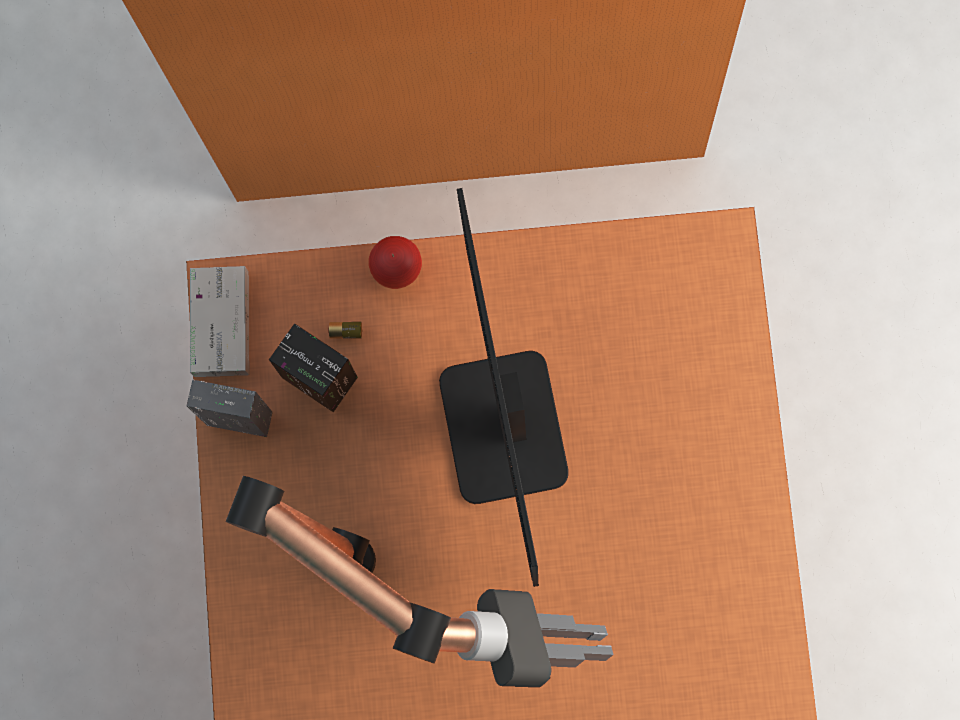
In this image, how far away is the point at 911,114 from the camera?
3744 millimetres

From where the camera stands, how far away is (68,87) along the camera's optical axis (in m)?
3.816

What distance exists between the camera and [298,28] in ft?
9.523

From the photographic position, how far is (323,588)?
9.545ft

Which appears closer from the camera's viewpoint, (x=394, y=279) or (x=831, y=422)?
(x=394, y=279)

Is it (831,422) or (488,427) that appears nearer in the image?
(488,427)

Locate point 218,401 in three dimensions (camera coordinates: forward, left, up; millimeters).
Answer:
(2792, 383, -61)

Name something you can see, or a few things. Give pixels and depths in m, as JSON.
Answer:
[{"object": "box", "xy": [219, 321], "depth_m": 2.958}]

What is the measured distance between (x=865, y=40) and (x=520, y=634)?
1740 mm

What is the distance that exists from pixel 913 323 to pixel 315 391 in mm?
1368

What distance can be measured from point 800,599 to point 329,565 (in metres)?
0.804

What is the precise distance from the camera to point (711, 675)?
9.395 ft

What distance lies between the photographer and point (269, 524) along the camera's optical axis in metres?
2.463

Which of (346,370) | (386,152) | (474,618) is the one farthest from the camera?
(386,152)

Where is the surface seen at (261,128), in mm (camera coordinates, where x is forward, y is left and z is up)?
(3340, 383, 406)

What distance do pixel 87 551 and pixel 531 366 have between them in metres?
1.124

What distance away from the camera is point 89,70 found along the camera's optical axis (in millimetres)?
3821

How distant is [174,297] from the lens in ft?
12.212
